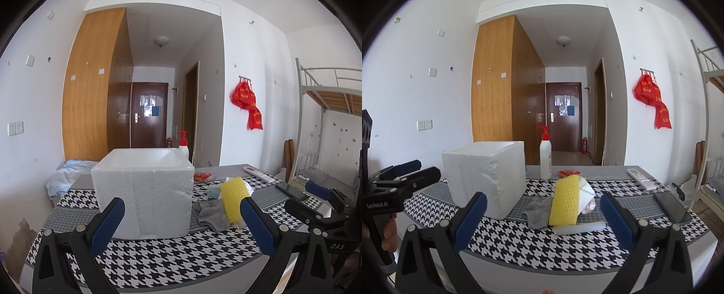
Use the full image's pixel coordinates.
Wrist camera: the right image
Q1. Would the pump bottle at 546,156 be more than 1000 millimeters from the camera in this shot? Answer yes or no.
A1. No

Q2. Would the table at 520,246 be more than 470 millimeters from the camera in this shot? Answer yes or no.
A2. No

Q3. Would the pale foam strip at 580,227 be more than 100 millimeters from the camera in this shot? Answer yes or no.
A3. Yes

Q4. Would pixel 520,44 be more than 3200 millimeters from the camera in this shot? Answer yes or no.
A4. No

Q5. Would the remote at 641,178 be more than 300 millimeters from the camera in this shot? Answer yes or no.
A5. Yes

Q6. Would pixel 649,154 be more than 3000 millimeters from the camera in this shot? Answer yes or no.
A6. No

